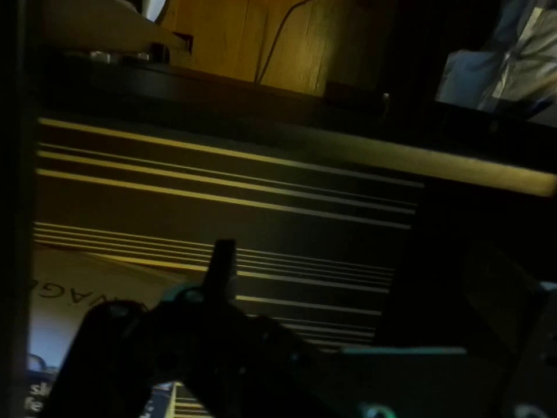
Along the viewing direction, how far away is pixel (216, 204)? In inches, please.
13.9 in.

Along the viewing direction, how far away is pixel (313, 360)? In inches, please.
3.3 in.

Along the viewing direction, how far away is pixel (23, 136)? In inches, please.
5.2 in.

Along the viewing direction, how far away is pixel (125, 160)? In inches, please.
13.0 in.

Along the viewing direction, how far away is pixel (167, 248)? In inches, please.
14.1 in.

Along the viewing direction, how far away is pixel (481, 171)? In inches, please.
9.0 in.

